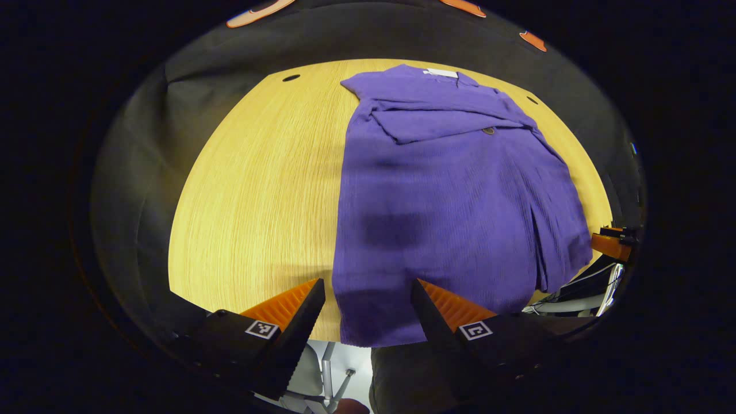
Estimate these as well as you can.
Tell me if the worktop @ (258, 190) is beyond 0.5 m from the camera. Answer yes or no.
no

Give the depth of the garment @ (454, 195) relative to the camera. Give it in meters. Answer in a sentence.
The camera is 0.183 m from the garment @ (454, 195).

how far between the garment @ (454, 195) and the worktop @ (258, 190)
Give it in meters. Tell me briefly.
Somewhere around 0.237 m.

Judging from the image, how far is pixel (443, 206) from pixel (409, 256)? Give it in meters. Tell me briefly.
About 0.068 m apart.

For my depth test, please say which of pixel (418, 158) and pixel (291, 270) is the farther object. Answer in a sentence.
Pixel (418, 158) is farther.

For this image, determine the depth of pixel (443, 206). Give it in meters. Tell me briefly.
0.178 m, roughly.

